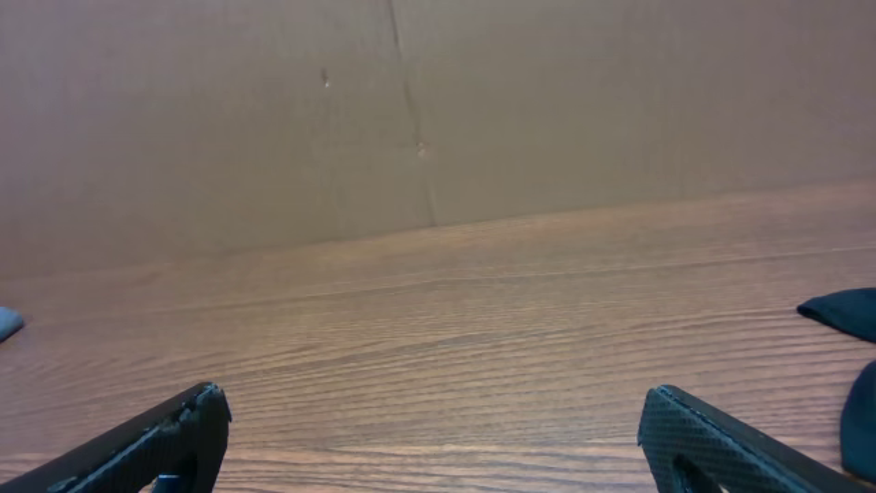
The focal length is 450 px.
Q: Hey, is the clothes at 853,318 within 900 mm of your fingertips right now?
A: yes
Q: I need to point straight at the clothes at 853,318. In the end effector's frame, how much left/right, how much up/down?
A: 311 mm right, 115 mm down
